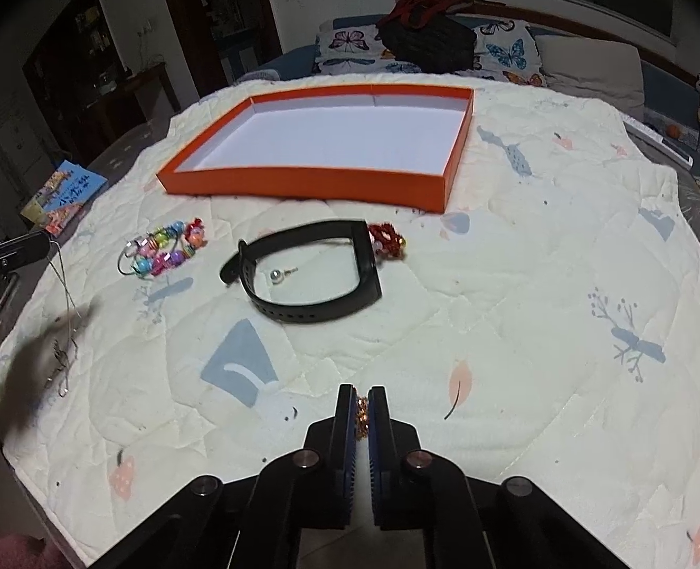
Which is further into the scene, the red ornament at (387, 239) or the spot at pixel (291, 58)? I think the spot at pixel (291, 58).
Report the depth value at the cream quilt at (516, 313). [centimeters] Approximately 15.3 cm.
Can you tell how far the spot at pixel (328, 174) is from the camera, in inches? The spot at pixel (328, 174) sits about 8.5 in away.
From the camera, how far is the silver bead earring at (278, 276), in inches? The camera is 7.6 in from the silver bead earring at (278, 276).
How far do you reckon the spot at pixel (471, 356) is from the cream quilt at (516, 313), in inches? They're about 1.4 in apart.
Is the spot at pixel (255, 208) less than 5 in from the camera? No
